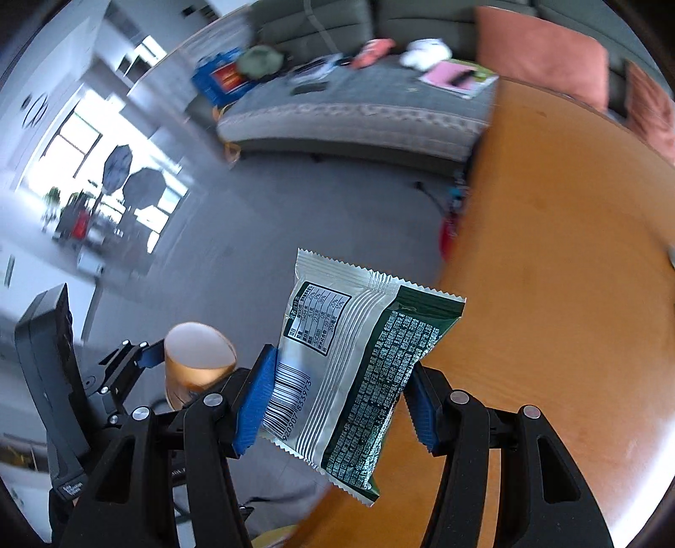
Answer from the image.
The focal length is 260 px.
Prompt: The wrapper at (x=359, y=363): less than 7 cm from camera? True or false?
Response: false

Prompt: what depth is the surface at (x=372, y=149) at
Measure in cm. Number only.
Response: 87.8

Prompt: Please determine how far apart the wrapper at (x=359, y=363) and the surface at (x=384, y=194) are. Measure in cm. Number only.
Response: 108.6

